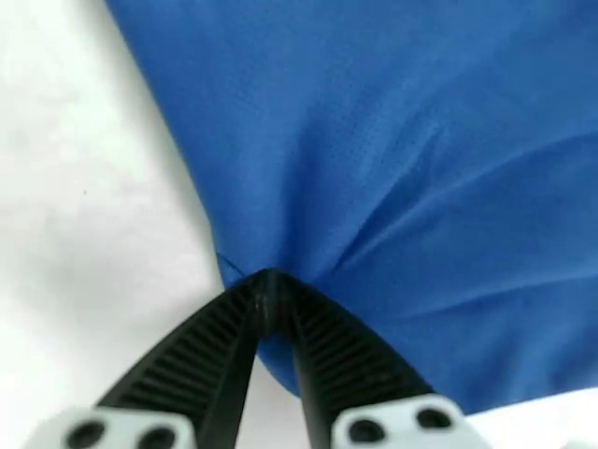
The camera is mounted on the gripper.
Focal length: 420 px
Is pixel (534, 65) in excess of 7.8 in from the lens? No
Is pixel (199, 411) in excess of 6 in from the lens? No
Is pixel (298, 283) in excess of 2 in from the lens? Yes
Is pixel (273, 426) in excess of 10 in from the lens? No
